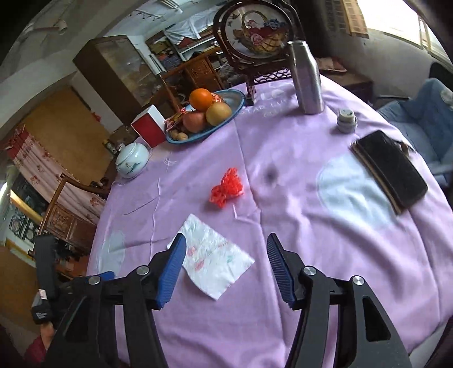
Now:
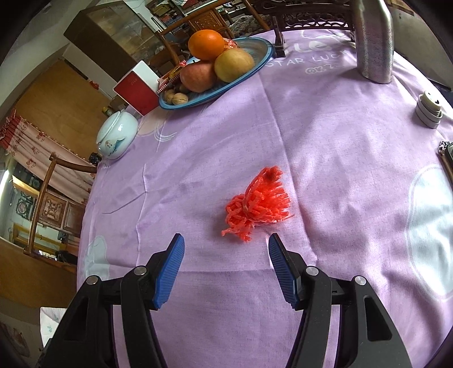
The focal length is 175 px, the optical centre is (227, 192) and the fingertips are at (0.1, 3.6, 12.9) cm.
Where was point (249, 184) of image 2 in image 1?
[222, 177]
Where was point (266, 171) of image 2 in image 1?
[230, 170]
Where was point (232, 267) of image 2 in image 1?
[215, 222]
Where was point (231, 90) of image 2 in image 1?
[216, 131]
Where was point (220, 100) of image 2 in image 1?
[209, 138]
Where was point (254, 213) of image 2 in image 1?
[225, 190]
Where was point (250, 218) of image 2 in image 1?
[223, 192]
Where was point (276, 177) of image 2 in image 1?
[235, 172]
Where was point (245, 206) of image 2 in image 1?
[221, 187]
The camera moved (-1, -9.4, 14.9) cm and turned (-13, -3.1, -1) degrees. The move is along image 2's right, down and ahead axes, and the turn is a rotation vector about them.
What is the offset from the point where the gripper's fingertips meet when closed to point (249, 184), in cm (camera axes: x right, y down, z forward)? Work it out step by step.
Match in image 1: (222, 177)
Lens distortion: small
Corrected for the turn = (222, 177) rotated by (13, 3.1, 1) degrees = (232, 135)
Shift in y = 135 - 184 = -49 px
Pixels from centre = 135 - 192 = -57 px
Depth = (focal length · move down - pixels from centre · move ahead) / shift = (175 · (-9.4) - (-57) · 14.9) / (-49) = (-1645 - (-849.3)) / (-49) = -795.7 / (-49) = 16.2 cm
Right of the camera = (x - centre x) · depth / focal length = (249 - 227) · 16.2 / 175 = 2.0 cm
Down from the camera = (y - centre y) · depth / focal length = (184 - 192) · 16.2 / 175 = -0.7 cm
Offset = (right, down, depth) - fingertips = (2.0, -0.7, 16.2) - (0.1, 3.6, 12.9) = (1.9, -4.3, 3.3) cm
Between the fingers? no
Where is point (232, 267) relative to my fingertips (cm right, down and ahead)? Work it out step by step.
Match in image 1: (215, 222)
Lens distortion: small
Corrected for the turn = (215, 222) rotated by (13, 3.1, 1) degrees = (224, 182)
Shift in y = 182 - 267 = -85 px
Pixels from centre = 182 - 192 = -10 px
Depth = (focal length · move down - pixels from centre · move ahead) / shift = (175 · (-9.4) - (-10) · 14.9) / (-85) = (-1645 - (-149)) / (-85) = -1496 / (-85) = 17.6 cm
Right of the camera ≈ 0.5 cm
Down from the camera ≈ 8.0 cm
Offset = (right, down, depth) - fingertips = (0.5, 8.0, 17.6) - (0.1, 3.6, 12.9) = (0.4, 4.4, 4.7) cm
Between the fingers? no
